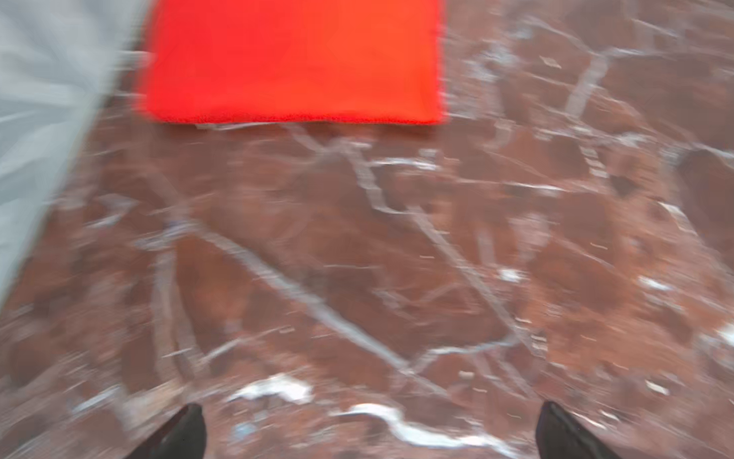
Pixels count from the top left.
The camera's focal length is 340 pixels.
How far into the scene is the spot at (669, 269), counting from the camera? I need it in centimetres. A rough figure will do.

I'd estimate 27cm.

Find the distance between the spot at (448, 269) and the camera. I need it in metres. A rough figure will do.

The depth is 0.26m.

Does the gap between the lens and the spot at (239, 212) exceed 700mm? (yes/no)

No.

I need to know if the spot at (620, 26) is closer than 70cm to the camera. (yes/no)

Yes.

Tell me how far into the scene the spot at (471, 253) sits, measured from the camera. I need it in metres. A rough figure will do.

The camera is 0.27m from the spot at (471, 253).

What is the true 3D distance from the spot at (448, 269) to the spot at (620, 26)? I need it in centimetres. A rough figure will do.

Estimated: 30cm.

